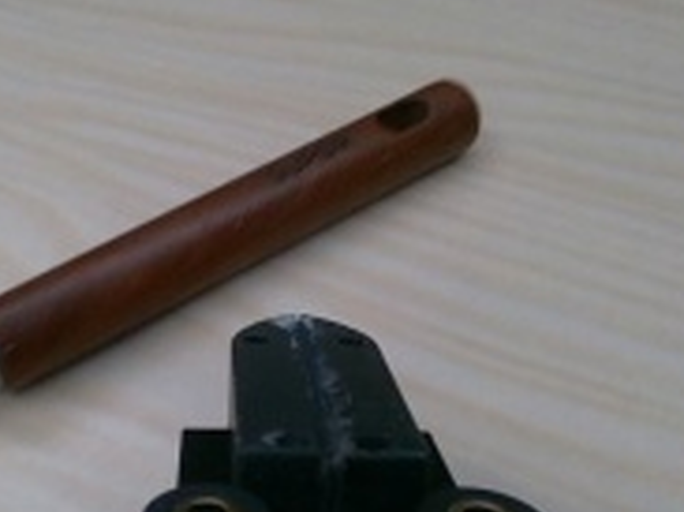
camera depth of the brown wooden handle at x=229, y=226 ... 16.7 centimetres
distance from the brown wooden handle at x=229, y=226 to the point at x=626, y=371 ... 8.3 centimetres
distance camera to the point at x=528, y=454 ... 15.3 centimetres
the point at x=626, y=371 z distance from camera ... 16.8 centimetres
